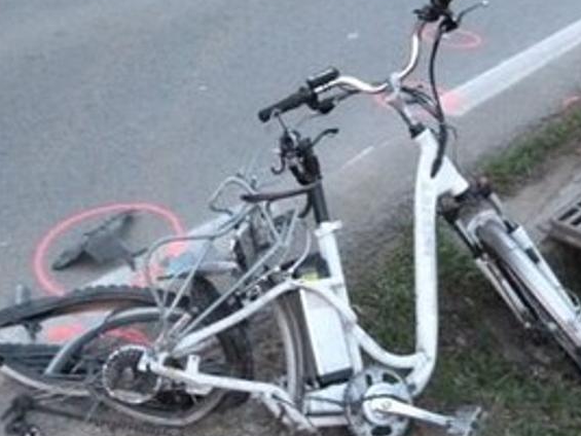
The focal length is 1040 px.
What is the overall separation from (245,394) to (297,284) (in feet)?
1.65

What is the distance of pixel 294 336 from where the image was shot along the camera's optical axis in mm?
3235

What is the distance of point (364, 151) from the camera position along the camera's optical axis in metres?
5.34

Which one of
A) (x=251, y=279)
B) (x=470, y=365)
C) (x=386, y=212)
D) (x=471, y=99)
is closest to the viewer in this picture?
(x=251, y=279)

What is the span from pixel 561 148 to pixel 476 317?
1.62 meters

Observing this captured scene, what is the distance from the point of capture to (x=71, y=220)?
4693 mm

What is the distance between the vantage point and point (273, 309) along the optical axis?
3273mm

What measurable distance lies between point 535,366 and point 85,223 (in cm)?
207

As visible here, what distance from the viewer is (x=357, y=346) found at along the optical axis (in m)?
3.23

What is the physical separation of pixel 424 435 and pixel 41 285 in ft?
5.67

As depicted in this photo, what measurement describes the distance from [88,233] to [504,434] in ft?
6.66

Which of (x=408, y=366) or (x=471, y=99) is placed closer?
(x=408, y=366)

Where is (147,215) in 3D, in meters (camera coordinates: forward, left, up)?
(4.74, 0.64, 0.01)

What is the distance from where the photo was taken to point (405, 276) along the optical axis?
4.13m

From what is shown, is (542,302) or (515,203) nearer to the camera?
(542,302)

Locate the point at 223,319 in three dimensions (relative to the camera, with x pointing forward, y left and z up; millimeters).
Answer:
(3209, 204, -311)

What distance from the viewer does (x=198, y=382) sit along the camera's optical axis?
3235 mm

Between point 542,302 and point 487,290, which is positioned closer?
point 542,302

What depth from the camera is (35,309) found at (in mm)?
3531

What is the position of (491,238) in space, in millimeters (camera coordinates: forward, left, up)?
(3336, -650, -64)

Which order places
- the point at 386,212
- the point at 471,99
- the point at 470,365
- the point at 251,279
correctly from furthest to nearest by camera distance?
the point at 471,99, the point at 386,212, the point at 470,365, the point at 251,279

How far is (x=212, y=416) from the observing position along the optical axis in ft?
11.2

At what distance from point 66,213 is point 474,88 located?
2.62 m
